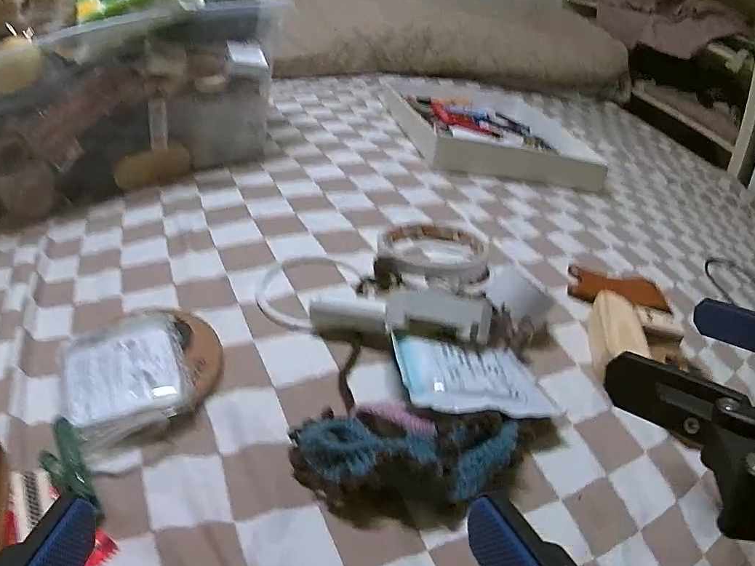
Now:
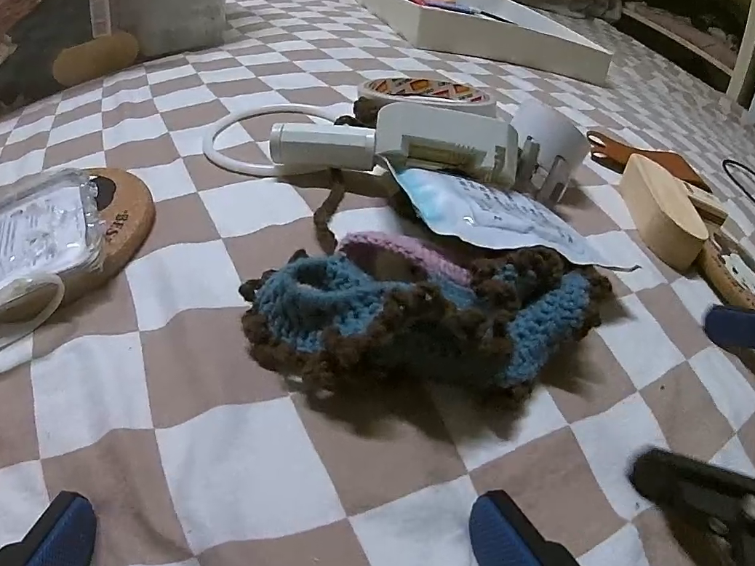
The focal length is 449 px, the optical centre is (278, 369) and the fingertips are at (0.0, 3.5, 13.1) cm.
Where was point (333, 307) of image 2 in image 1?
[347, 454]
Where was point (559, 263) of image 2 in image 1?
[499, 420]
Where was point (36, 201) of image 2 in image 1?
[132, 338]
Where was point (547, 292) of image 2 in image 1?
[489, 438]
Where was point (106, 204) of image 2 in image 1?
[188, 349]
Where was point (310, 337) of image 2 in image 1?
[332, 470]
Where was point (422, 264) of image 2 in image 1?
[404, 425]
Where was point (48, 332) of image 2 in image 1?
[151, 447]
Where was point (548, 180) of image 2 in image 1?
[516, 333]
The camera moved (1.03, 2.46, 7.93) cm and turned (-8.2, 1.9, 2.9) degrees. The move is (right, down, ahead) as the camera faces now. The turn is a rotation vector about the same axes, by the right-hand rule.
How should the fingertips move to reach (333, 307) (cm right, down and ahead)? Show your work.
Same point in image 1: (347, 454)
Lens distortion: small
With the camera's turn undone = (347, 454) rotated by (8.2, -1.9, -2.9) degrees = (333, 385)
Shift in y = 385 - 307 = 78 px
Pixels from centre = 385 - 369 = 16 px
Depth = (focal length * move down - pixels from centre * move ahead) / shift = (449 * 2.46 - 16 * 7.93) / 78 = (1104.54 - 126.88) / 78 = 977.66 / 78 = 12.5 cm
Right of the camera = (x - centre x) * depth / focal length = (333 - 278) * 12.5 / 449 = 1.5 cm
Down from the camera = (y - centre y) * depth / focal length = (307 - 369) * 12.5 / 449 = -1.7 cm
Offset = (right, down, depth) - fingertips = (1.5, -1.7, 12.5) - (0.0, 3.5, 13.1) = (1.5, -5.2, -0.6) cm
Between the fingers? no
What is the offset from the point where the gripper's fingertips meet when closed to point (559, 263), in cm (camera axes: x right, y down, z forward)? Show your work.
Same point in image 1: (499, 420)
Lens distortion: too large to triangulate
Depth: about 11.8 cm
Right of the camera: about 8.9 cm
Down from the camera: about -3.3 cm
Offset = (right, down, depth) - fingertips = (8.9, -3.3, 11.8) - (0.0, 3.5, 13.1) = (8.9, -6.8, -1.3) cm
Between the fingers? no
